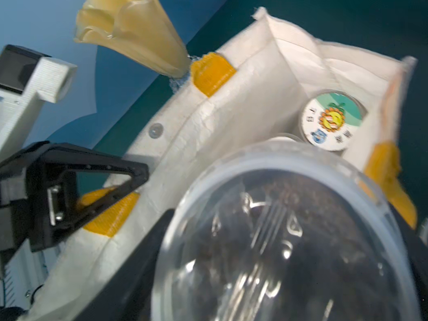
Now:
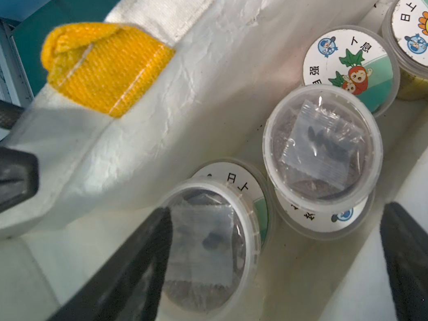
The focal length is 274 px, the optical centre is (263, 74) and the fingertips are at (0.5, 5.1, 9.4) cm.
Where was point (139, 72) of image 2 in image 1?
[121, 209]
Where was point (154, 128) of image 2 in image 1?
[134, 238]
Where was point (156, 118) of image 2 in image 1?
[135, 232]
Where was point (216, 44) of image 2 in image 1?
[168, 180]
